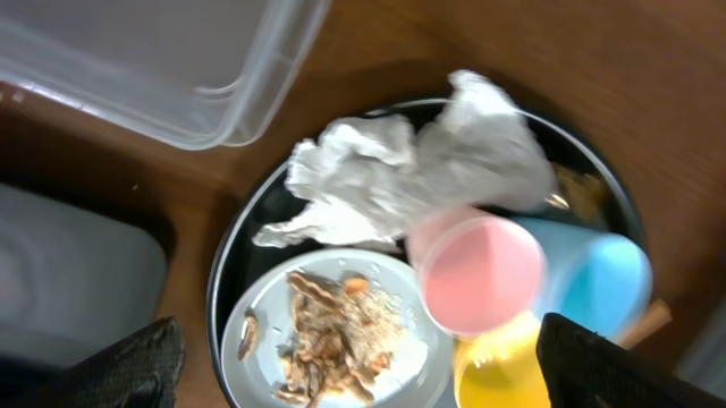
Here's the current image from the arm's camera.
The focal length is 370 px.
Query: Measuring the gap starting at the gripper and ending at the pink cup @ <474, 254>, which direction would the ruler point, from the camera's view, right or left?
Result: Right.
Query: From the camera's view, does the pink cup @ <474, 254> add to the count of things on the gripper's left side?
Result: No.
